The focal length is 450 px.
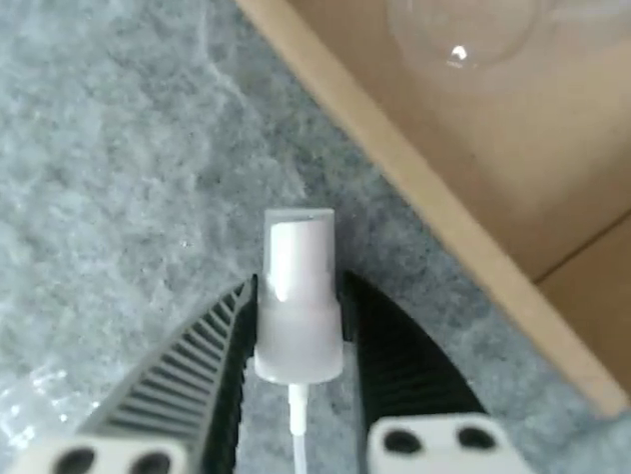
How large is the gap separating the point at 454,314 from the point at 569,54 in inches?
2.86

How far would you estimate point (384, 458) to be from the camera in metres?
0.071

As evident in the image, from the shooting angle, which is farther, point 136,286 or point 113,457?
point 136,286

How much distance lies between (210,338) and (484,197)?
0.266 feet

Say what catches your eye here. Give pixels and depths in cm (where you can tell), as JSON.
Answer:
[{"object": "bottle", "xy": [465, 28], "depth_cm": 11.4}, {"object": "cardboard box", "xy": [435, 208]}]

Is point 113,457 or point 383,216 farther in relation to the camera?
point 383,216

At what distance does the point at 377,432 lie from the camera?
7.5 cm

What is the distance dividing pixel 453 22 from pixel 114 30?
0.290ft

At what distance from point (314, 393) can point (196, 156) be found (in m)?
0.078

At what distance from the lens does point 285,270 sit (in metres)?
0.117

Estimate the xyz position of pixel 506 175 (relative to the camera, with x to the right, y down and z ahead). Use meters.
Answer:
(0.051, -0.016, 0.121)

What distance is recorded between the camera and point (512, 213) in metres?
0.123

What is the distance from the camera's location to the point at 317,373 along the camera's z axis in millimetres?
118

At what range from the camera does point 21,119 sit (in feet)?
0.417

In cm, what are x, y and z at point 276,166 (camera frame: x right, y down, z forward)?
(-1.1, -1.9, 12.5)

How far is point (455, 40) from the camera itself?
4.51 inches

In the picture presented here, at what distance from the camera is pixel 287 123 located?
0.122 meters
